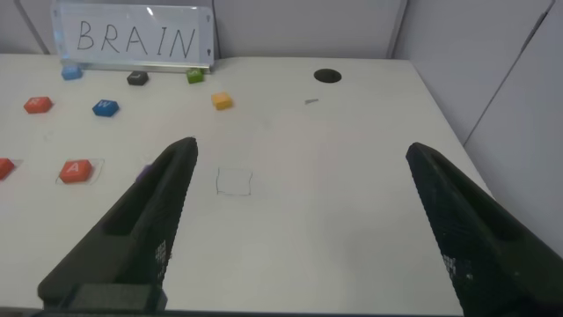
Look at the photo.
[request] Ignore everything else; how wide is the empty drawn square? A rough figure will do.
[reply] 2 inches.
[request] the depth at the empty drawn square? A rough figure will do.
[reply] 16 inches.
